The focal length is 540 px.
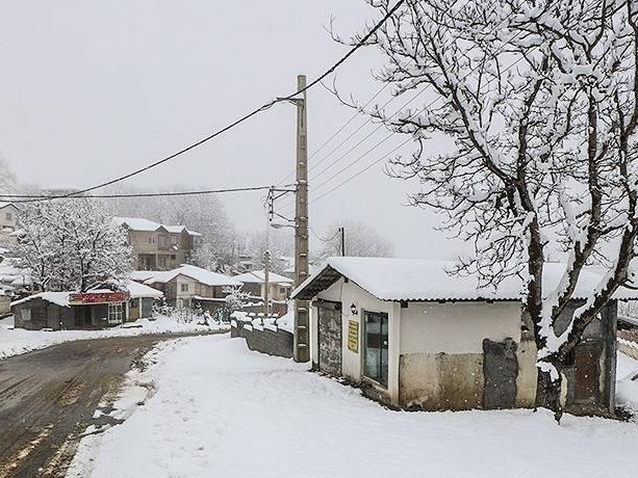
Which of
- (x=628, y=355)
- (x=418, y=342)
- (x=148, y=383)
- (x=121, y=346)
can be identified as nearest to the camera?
(x=418, y=342)

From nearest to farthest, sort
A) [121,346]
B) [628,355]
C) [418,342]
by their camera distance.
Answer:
[418,342] < [121,346] < [628,355]

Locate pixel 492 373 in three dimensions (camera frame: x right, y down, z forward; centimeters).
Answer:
(415, 323, 1292)

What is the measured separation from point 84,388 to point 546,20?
14082mm

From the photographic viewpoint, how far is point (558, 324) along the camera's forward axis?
13.6m

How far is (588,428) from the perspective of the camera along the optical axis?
37.3 ft

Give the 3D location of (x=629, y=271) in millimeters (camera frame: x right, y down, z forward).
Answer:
(5759, 612, 10079)

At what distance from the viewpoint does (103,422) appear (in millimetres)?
10972

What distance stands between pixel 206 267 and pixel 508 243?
6804cm

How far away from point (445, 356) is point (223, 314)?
119 feet

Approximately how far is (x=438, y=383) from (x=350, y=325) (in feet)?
10.2

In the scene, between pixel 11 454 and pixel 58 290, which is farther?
pixel 58 290

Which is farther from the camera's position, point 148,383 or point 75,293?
point 75,293

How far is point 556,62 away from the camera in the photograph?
31.3 ft

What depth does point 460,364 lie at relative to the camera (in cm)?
1278

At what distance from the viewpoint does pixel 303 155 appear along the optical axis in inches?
702

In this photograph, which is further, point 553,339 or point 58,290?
point 58,290

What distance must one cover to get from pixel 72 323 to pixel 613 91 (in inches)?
1462

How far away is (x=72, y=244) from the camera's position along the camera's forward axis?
1527 inches

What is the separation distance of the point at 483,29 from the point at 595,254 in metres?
5.04

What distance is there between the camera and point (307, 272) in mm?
17636

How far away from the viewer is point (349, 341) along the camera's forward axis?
14854 millimetres

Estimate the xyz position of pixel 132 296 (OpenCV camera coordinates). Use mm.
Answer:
(-14711, 4566, 42042)
